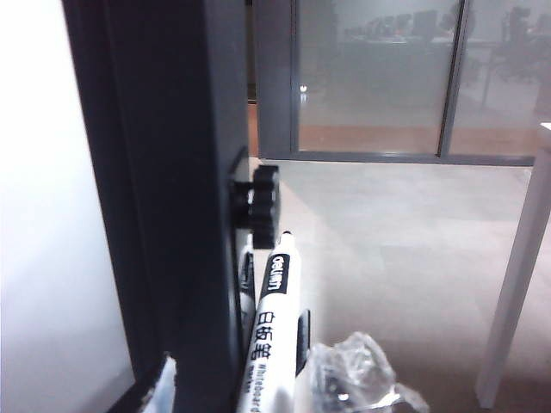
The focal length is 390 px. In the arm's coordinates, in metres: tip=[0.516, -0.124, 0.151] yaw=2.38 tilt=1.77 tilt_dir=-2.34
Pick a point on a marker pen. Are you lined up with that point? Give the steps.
Marker pen: at (275, 331)
Spot straight below the gripper: (243, 357)
Gap right in the image ≈ 0.008 m
Gap up in the image ≈ 0.018 m
Image right, in the arm's axes = (cos(yaw), sin(yaw)) = (cos(2.38), sin(2.38)) = (-0.724, 0.690)
Image up, in the arm's axes = (-sin(yaw), cos(yaw)) = (-0.690, -0.724)
Move = gap right · image right + gap up · image up = 0.008 · (-0.724, 0.690) + 0.018 · (-0.690, -0.724) = (-0.018, -0.008) m
Target = tip + move = (0.516, -0.124) + (-0.018, -0.008) = (0.498, -0.132) m
Length of the move = √((-0.018)² + (-0.008)²) = 0.01970 m
Lined up (within 0.02 m)? 0.01970 < 0.02, so yes
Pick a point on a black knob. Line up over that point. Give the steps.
Black knob: at (261, 206)
Spot straight below the gripper: (243, 357)
Gap right in the image ≈ 0.004 m
Gap up in the image ≈ 0.010 m
Image right, in the arm's axes = (cos(yaw), sin(yaw)) = (cos(2.38), sin(2.38)) = (-0.724, 0.690)
Image up, in the arm's axes = (-sin(yaw), cos(yaw)) = (-0.690, -0.724)
Move = gap right · image right + gap up · image up = 0.004 · (-0.724, 0.690) + 0.010 · (-0.690, -0.724) = (-0.010, -0.004) m
Target = tip + move = (0.516, -0.124) + (-0.010, -0.004) = (0.506, -0.128) m
Length of the move = √((-0.010)² + (-0.004)²) = 0.011 m
Lined up before moving (within 0.02 m)? 0.011 < 0.02, so yes
